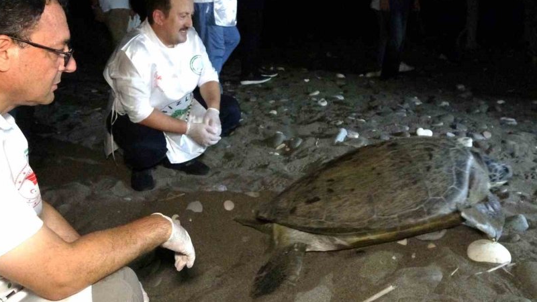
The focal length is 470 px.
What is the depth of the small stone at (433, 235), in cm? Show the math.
Edges: (415, 237), (446, 230)
Real size ≈ 13.8 cm
Size in the image = √((446 − 415)² + (237 − 230)²) = 32 px
Depth = focal length × real size / size in the image = 470 × 13.8 / 32 = 202.7 cm
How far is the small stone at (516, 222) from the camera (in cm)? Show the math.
Edges: (504, 224), (528, 224)
Real size ≈ 10.3 cm
Size in the image = 528 − 504 = 24 px
Depth = focal length × real size / size in the image = 470 × 10.3 / 24 = 201.7 cm
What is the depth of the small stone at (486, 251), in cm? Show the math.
Edges: (466, 250), (511, 255)
Real size ≈ 17.5 cm
Size in the image = √((511 − 466)² + (255 − 250)²) = 45 px
Depth = focal length × real size / size in the image = 470 × 17.5 / 45 = 182.8 cm
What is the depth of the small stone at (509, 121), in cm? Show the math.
Edges: (499, 119), (517, 122)
Real size ≈ 13.6 cm
Size in the image = √((517 − 499)² + (122 − 119)²) = 18 px
Depth = focal length × real size / size in the image = 470 × 13.6 / 18 = 355.1 cm
